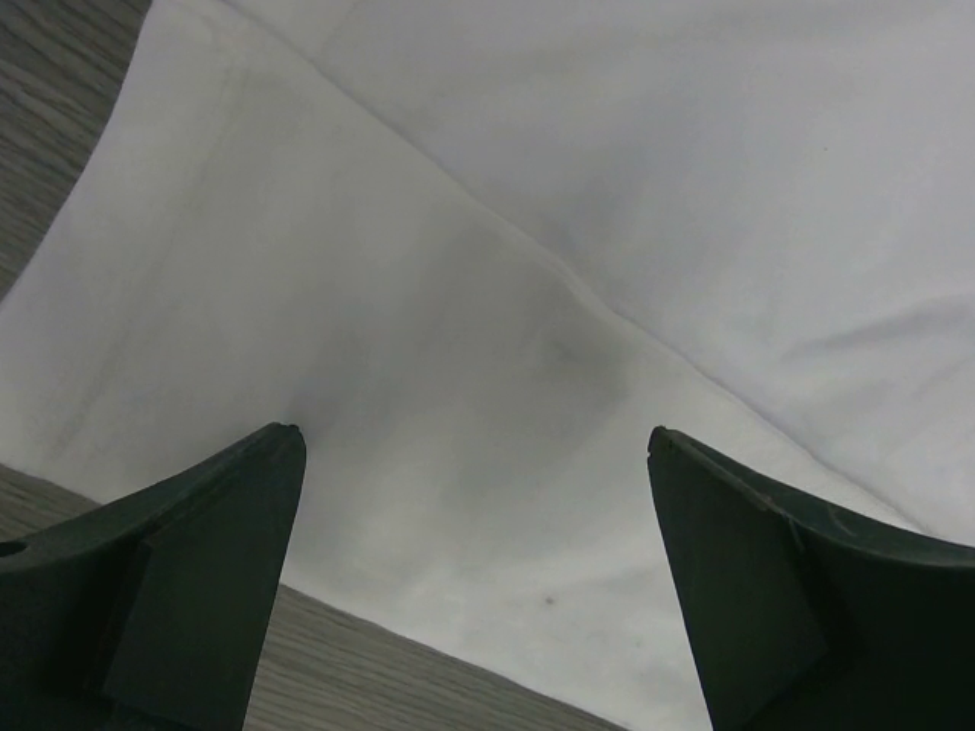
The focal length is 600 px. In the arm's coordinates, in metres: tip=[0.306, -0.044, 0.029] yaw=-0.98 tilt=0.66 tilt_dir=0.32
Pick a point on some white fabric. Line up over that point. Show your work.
White fabric: at (431, 265)
Spot straight below the gripper: (463, 420)
Error right in the picture ≈ -0.008 m
Error up in the picture ≈ 0.042 m
Picture right, in the arm's axes = (cos(yaw), sin(yaw)) = (cos(-0.98), sin(-0.98)) = (0.557, -0.830)
Picture up, in the arm's axes = (-sin(yaw), cos(yaw)) = (0.830, 0.557)
Move = error right × picture right + error up × picture up = -0.008 × (0.557, -0.830) + 0.042 × (0.830, 0.557) = (0.030, 0.030) m
New position = tip + move = (0.306, -0.044) + (0.030, 0.030) = (0.336, -0.014) m
Length of the move = √(0.030² + 0.030²) = 0.042 m
Lined up before the move (within 0.02 m)? 0.042 ≥ 0.02, so no
